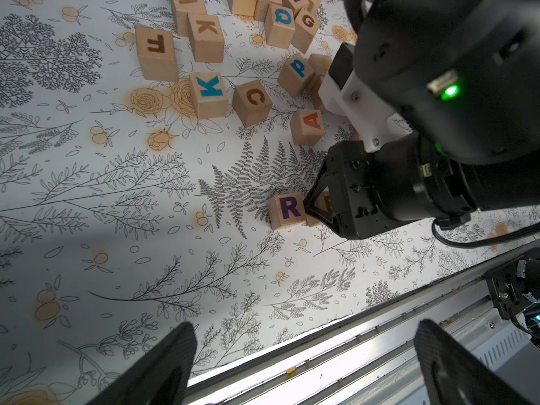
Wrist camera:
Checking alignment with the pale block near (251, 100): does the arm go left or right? left
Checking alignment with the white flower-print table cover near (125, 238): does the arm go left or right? left
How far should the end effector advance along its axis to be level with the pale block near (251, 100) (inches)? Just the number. 7.8
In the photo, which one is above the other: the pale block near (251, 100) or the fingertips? the pale block near (251, 100)
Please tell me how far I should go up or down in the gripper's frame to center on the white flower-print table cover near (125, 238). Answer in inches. down 1.0
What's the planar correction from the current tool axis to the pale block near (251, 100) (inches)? left 2.1 and up 2.7
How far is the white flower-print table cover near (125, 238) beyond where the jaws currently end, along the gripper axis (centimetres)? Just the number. 9.6
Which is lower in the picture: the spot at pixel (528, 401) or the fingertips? the spot at pixel (528, 401)
